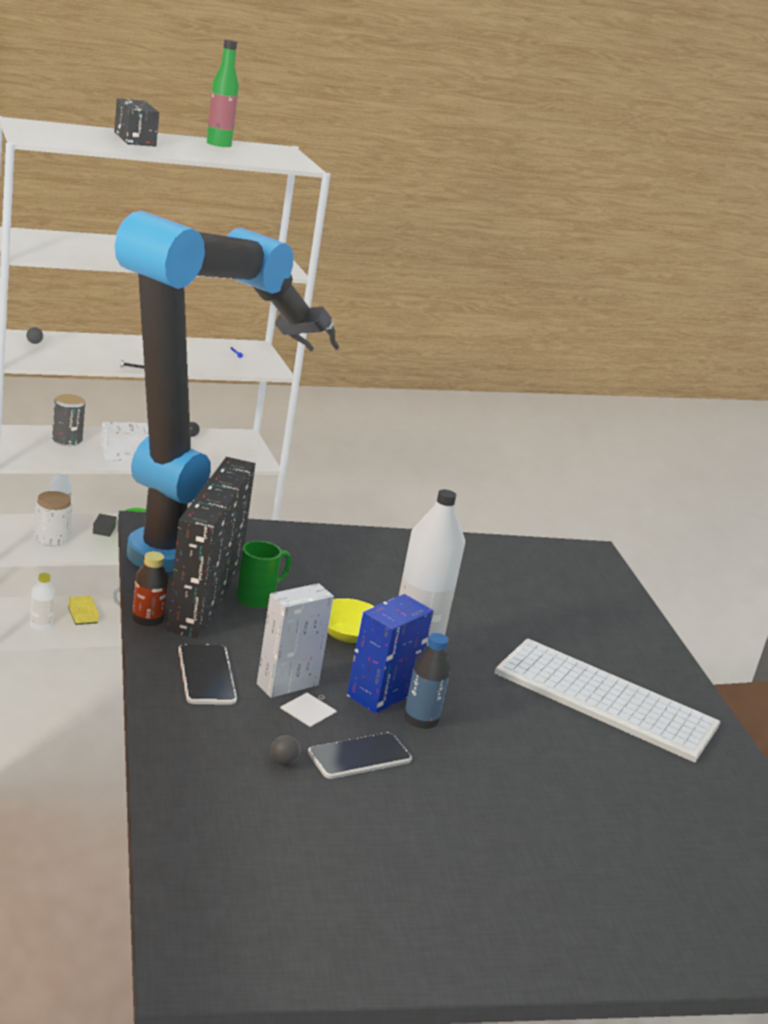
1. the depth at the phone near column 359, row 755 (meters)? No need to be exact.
2.0m or so.
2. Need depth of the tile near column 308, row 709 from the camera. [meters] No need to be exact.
Close to 2.1m.
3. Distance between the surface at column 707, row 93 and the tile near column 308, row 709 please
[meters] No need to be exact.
Roughly 4.0m in a straight line.
